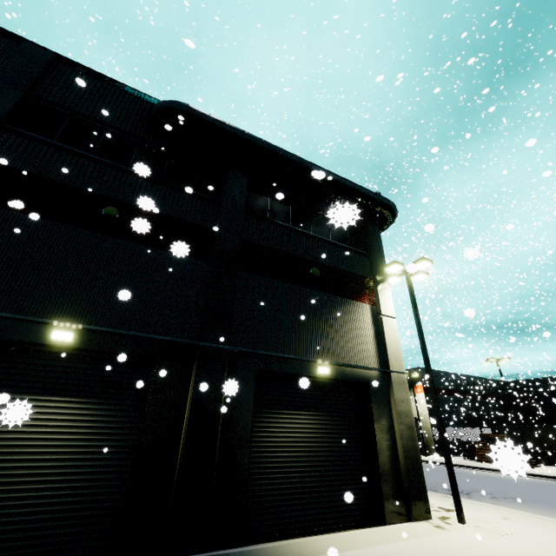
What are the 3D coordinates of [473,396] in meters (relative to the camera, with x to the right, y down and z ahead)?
(30.08, 18.29, 42.88)

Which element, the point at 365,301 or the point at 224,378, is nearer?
the point at 224,378

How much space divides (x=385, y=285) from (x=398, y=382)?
4608mm

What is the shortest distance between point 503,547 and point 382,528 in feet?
10.1

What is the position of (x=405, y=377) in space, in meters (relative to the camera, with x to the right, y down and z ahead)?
(5.45, 4.26, 11.91)

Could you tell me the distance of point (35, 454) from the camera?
251 inches

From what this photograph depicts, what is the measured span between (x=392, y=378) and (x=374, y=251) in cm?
637

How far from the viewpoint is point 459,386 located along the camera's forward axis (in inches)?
1682

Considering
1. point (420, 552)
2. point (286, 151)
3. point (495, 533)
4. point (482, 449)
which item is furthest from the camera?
point (482, 449)

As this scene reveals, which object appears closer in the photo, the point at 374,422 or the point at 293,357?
the point at 293,357

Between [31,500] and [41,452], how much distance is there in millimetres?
915

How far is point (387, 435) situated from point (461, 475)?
1823 centimetres

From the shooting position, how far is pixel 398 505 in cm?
959

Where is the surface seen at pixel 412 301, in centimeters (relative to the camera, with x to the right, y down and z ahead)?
(638, 109, 1322)

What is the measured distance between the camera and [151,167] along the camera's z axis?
35.4ft

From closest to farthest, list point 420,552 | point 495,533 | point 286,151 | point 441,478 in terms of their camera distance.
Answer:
point 420,552, point 495,533, point 286,151, point 441,478

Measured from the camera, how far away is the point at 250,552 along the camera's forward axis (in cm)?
676

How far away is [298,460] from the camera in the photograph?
900 cm

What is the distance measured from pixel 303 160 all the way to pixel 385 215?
5.74 m

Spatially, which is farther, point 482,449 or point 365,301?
point 482,449

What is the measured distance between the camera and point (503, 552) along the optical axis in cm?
721

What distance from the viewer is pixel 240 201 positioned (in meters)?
11.7

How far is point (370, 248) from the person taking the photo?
575 inches
